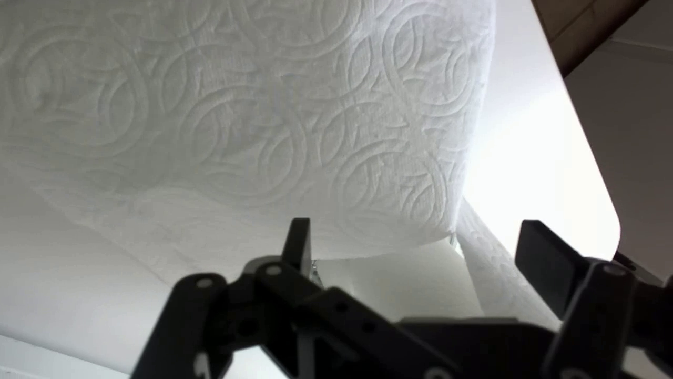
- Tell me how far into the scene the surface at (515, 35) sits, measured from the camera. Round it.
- ~25 centimetres
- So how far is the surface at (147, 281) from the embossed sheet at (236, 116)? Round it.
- ~13 centimetres
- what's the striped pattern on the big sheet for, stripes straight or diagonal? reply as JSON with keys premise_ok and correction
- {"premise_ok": false, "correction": "the sheet isn't striped, it has raised circles and curved loops"}
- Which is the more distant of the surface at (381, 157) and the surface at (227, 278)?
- the surface at (227, 278)
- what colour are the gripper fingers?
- black
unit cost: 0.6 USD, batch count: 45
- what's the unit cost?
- 0.6 USD
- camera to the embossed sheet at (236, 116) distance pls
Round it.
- ~18 centimetres
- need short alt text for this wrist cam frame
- Gripper over a patterned white sheet
